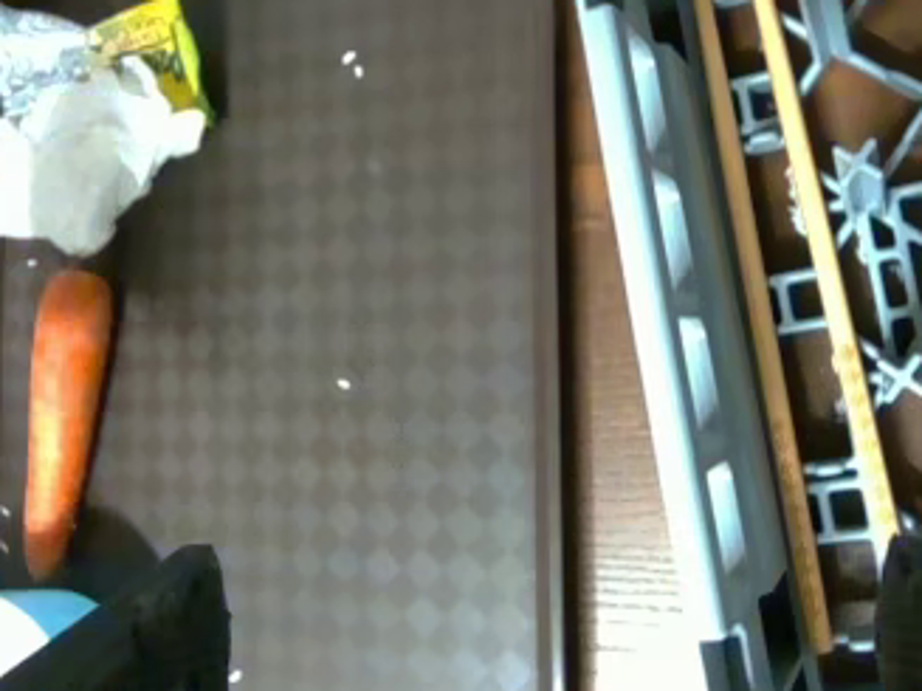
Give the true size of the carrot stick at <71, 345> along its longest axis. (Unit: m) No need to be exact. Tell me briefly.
The maximum extent of the carrot stick at <71, 345> is roughly 0.13 metres.
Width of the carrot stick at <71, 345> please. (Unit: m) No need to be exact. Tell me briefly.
The breadth of the carrot stick at <71, 345> is about 0.03 metres.
